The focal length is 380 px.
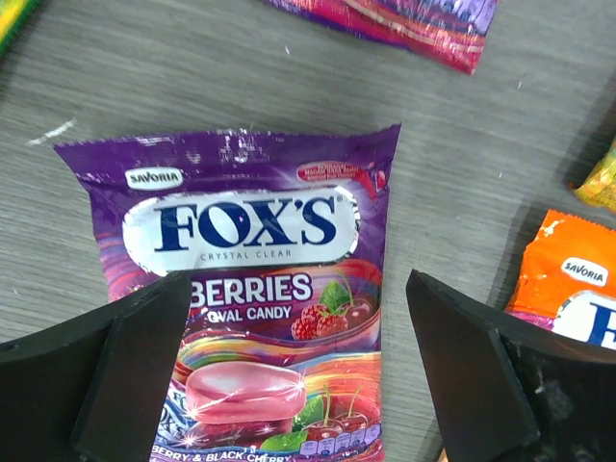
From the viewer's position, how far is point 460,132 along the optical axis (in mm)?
172

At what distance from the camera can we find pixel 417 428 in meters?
0.201

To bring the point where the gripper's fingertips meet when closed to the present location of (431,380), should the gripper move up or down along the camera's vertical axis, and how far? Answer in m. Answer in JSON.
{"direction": "down", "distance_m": 0.030}

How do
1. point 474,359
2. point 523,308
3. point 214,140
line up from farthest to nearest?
point 523,308
point 214,140
point 474,359

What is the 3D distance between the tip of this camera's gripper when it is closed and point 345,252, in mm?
25

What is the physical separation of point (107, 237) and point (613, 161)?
21.4 centimetres

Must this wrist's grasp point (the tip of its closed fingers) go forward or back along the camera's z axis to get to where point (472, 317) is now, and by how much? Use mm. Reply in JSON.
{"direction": "back", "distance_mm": 54}

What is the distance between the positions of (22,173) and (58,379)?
0.470 ft

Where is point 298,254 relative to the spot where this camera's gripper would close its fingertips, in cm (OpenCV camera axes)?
(0.1, -1.0, 0.8)

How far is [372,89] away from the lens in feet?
0.552

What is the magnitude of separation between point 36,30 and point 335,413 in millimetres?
212

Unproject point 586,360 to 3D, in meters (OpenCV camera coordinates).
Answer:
(0.045, 0.020, 0.059)

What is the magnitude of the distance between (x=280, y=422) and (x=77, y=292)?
11.6cm

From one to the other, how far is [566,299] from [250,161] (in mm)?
152

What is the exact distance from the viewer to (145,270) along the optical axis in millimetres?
155

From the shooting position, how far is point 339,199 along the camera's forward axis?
0.513 ft

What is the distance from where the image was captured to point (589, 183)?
162 mm

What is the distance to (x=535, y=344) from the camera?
76 millimetres

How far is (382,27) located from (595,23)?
97 millimetres

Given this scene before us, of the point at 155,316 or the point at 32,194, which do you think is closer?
the point at 155,316

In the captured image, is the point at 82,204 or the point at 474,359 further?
the point at 82,204

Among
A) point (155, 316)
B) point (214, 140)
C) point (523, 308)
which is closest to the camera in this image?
point (155, 316)

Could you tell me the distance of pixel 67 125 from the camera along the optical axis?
16.9 cm

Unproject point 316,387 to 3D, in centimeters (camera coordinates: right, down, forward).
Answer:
(0.6, 6.7, 16.5)

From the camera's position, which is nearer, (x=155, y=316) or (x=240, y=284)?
(x=155, y=316)

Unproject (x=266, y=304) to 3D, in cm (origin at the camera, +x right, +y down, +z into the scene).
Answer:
(-1.5, 2.9, 16.0)

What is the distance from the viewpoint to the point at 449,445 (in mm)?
110
